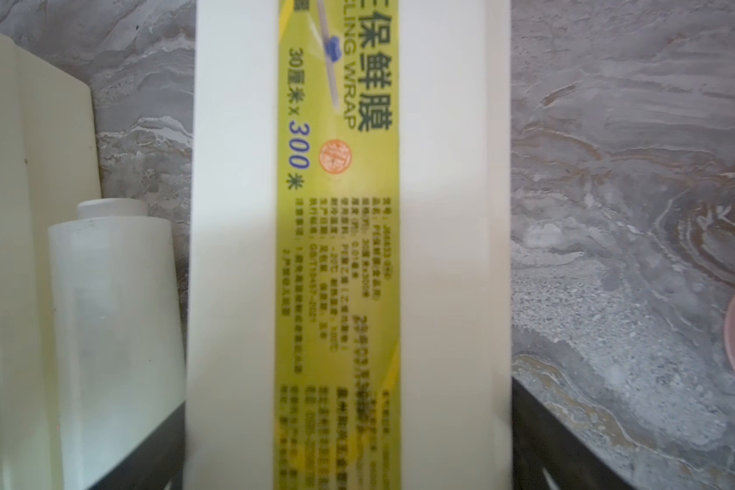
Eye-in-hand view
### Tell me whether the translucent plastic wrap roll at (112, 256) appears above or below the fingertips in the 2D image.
Above.

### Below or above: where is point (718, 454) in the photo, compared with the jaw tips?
Below.

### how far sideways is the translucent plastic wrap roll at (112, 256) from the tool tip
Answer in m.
0.159 m to the left.

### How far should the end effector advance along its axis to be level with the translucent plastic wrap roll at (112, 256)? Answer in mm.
93 mm.

